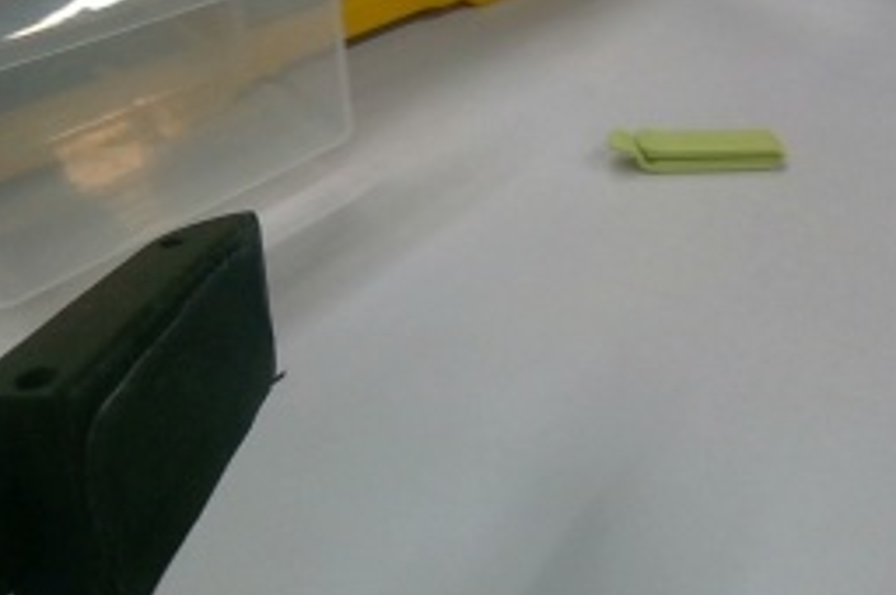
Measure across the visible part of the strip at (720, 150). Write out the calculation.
Actual size ≈ 6.5 cm
Edge pixels: (610, 150), (785, 150)
Size in the image = 785 - 610 = 175 px
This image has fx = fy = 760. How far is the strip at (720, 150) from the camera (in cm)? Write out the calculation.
Distance = focal length × actual size / size in the image = 760 × 6.5 / 175 = 28.2 cm
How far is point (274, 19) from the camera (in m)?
0.21
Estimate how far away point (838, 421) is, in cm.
20.1
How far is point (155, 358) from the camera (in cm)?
6.9
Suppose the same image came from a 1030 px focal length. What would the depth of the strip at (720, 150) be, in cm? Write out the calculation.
Distance = focal length × actual size / size in the image = 1030 × 6.5 / 175 = 38.3 cm
